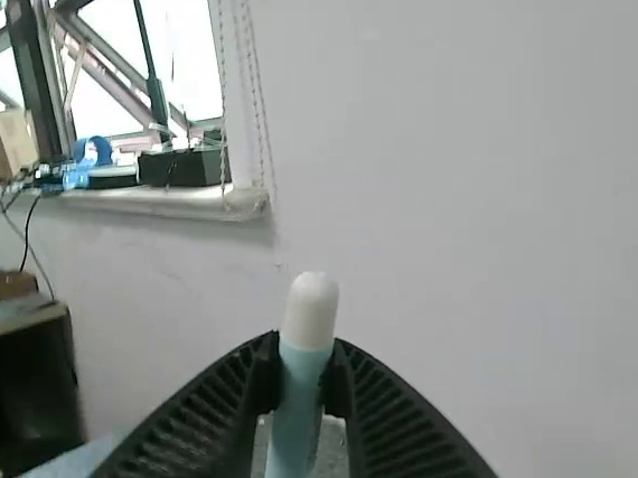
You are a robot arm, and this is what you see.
Question: How far away does pixel <185, 359> sit from the point where this was shot (cm)? Number only.
Answer: 84.6

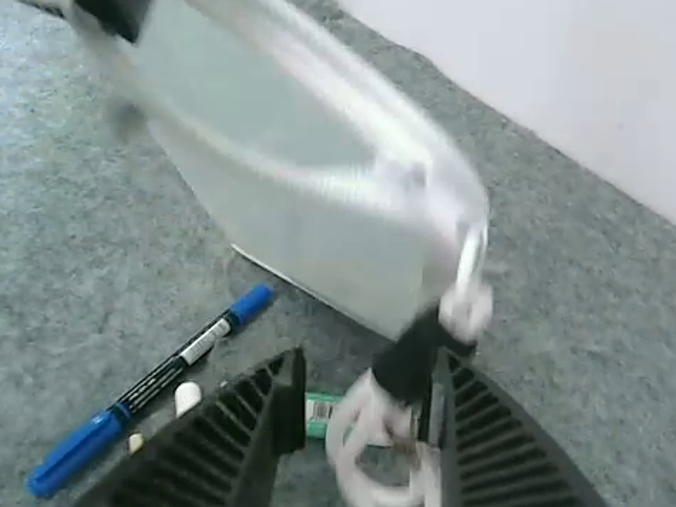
Question: How far away does pixel <581, 305> sit from the point where this was shot (cm)? Number only.
Answer: 35.4

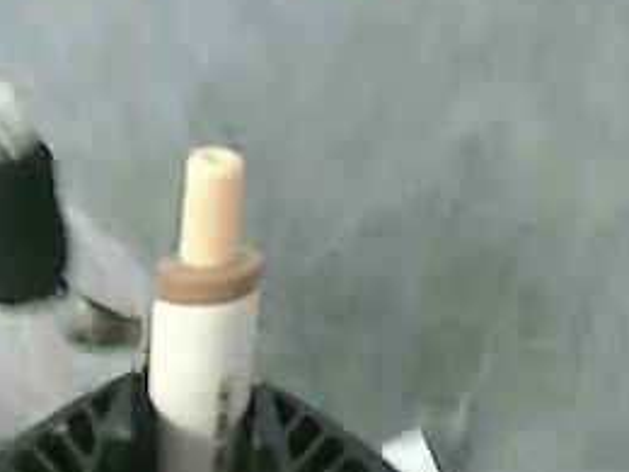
Question: How far away does pixel <499, 112> sit from the point where this was shot (cm)? Number only.
Answer: 37.0

